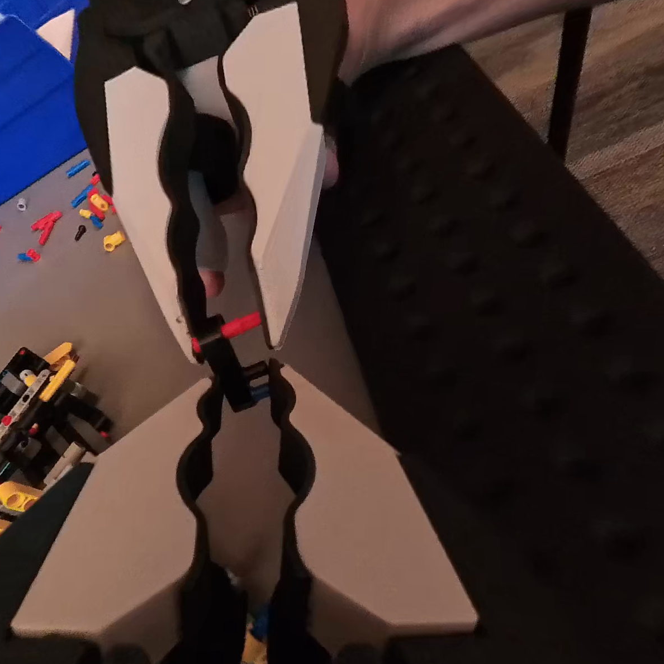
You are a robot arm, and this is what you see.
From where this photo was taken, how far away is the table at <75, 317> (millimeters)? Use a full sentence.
The camera sees the table at <75, 317> at a depth of 291 mm.
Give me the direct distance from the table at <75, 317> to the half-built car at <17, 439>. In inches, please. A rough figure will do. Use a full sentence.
Between the table at <75, 317> and the half-built car at <17, 439>, the distance is 5 in.
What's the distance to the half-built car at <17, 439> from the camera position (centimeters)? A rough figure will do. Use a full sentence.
The z-distance from the camera to the half-built car at <17, 439> is 19 cm.
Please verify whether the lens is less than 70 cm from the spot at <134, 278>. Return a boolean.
true
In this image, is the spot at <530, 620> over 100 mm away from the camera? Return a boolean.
false
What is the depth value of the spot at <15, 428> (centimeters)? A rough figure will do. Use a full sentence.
From where the picture was taken, the spot at <15, 428> is about 19 cm away.
